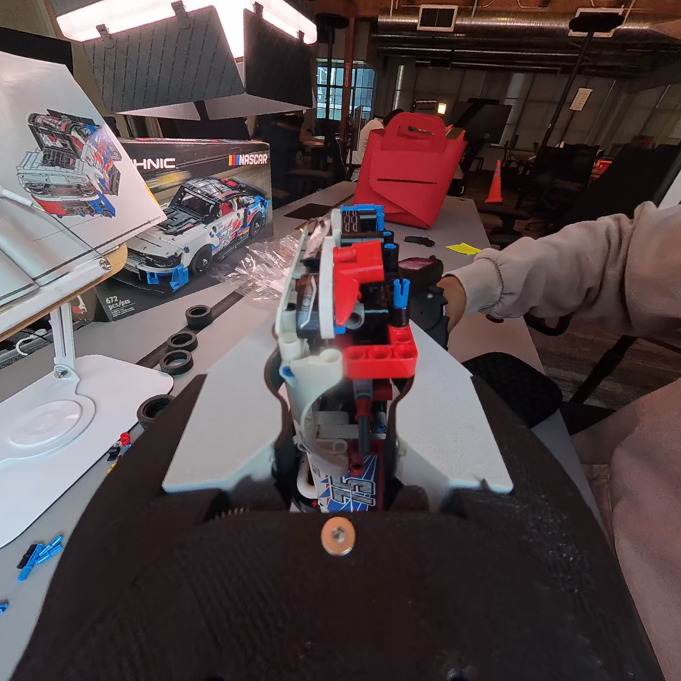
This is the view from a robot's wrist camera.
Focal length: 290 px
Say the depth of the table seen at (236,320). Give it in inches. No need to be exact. 21
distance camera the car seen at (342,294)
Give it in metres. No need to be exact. 0.09
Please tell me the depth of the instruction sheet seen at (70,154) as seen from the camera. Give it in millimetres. 328
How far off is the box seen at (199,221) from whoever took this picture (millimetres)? 538
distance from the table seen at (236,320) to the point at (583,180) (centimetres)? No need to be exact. 457
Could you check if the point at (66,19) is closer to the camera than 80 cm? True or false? true
